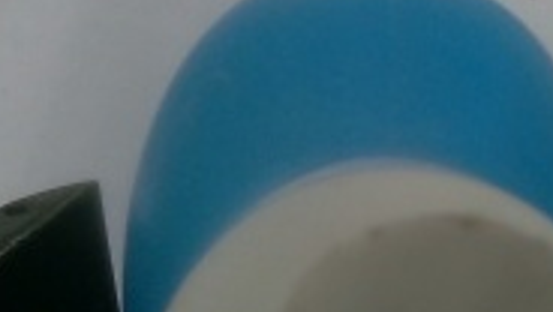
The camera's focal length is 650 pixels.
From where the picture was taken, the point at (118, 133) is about 23.2 centimeters away.
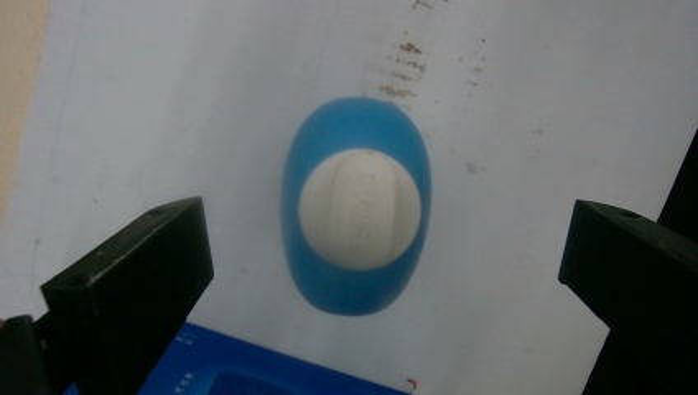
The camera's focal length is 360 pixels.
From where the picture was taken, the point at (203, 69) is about 27.2 centimeters away.
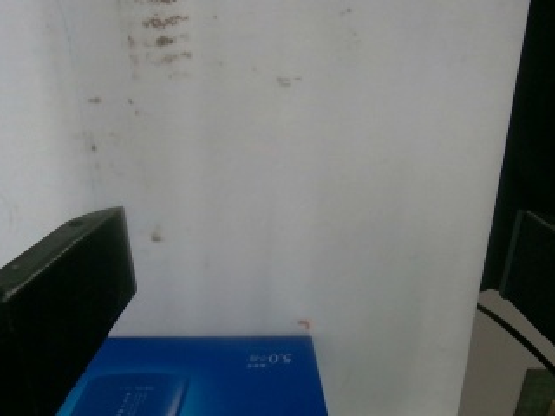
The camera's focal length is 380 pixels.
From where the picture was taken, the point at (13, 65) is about 24.0 centimeters away.
